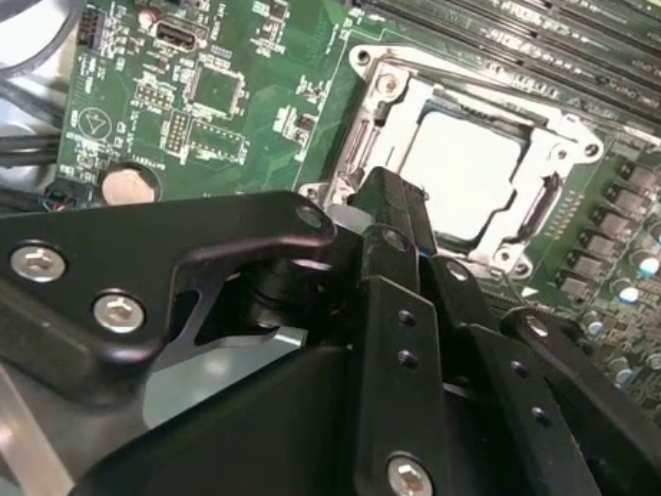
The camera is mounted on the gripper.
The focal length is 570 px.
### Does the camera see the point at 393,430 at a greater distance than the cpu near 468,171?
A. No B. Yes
A

